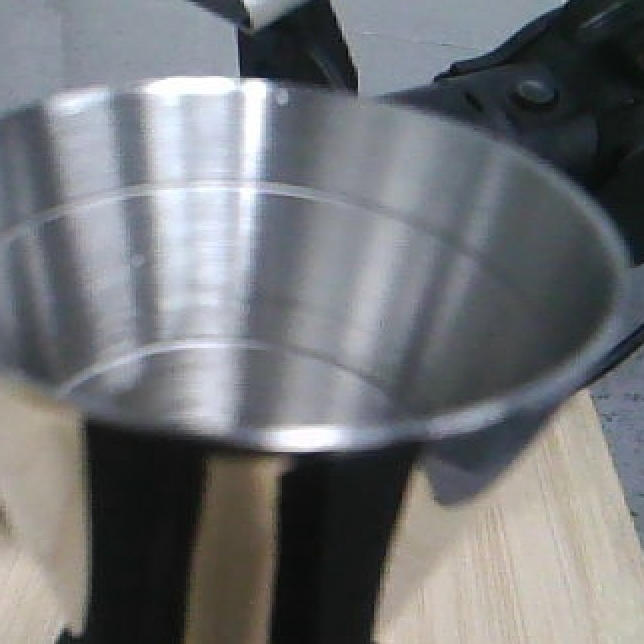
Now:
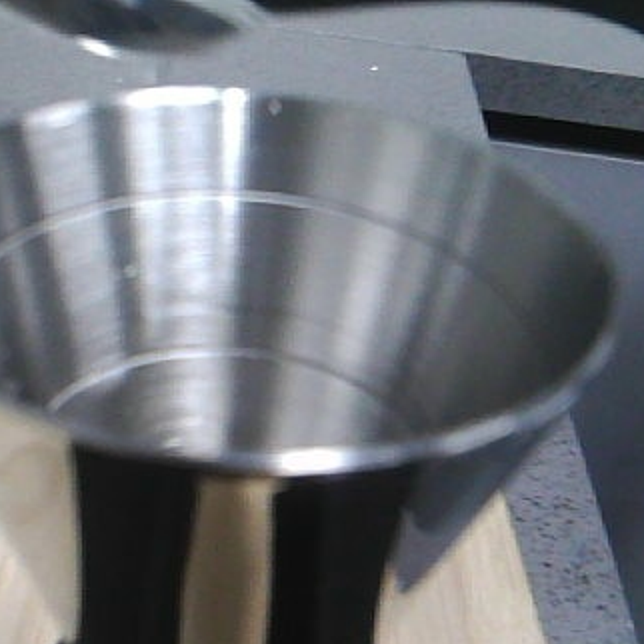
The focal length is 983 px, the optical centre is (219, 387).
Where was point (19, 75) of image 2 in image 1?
[125, 79]
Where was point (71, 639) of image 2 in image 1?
on the gripper
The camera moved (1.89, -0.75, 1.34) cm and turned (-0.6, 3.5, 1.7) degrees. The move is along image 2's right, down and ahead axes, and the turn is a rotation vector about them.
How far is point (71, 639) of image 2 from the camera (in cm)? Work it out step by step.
In image 1: it moves with the camera, so can't triangulate
Estimated depth ≈ 8.5 cm
